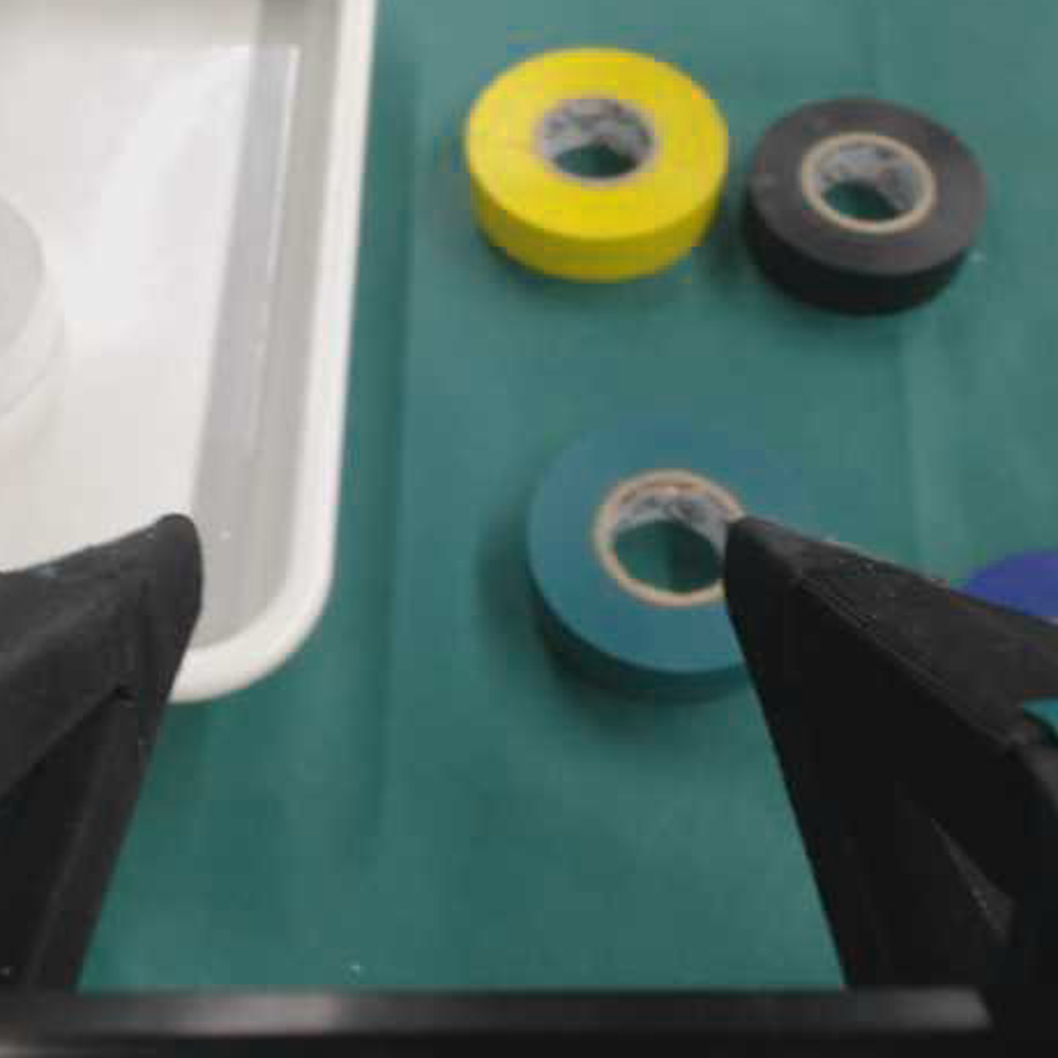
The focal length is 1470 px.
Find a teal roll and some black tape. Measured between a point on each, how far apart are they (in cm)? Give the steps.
Teal roll: at (646, 641), depth ≈ 33.6 cm
Black tape: at (847, 268), depth ≈ 39.5 cm
Gap across the image ≈ 11.3 cm
Depth gap = 39.5 - 33.6 = 5.9 cm
Straight-line distance = √(gap across the image² + depth gap²) = √(11.3² + 5.9²) = 12.7 cm
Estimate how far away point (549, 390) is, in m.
0.396
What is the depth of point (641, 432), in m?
0.368
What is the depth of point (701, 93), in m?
0.429
